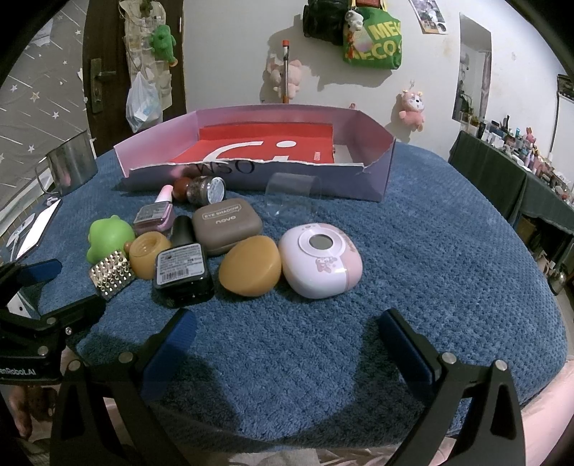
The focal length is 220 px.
[request] Hey, which is nearer the camera, the glitter jar seen at (206, 188) or the tan disc seen at (250, 267)? Use a full sentence.
[reply] Looking at the glitter jar seen at (206, 188) and the tan disc seen at (250, 267), the camera sits closer to the tan disc.
[request] Which is the closer of the two, the red floor seen at (265, 148) or the brown eyeshadow case seen at (225, 223)? Use a full sentence.
[reply] Comparing the red floor seen at (265, 148) with the brown eyeshadow case seen at (225, 223), the nearer to the camera is the brown eyeshadow case.
[request] depth from camera for the dark bottle seen at (180, 272)
A rough figure will do. Use a full sentence.
[reply] The camera depth at the dark bottle seen at (180, 272) is 11cm.
[request] need distance the green frog toy seen at (107, 237) to the red floor seen at (265, 148)
A rough figure will do. Use a full sentence.
[reply] As the crow flies, the green frog toy seen at (107, 237) to the red floor seen at (265, 148) is 27cm.
[request] Say the depth of the white-pink case seen at (319, 263). A rough figure will do. Use a full sentence.
[reply] The depth of the white-pink case seen at (319, 263) is 11cm.
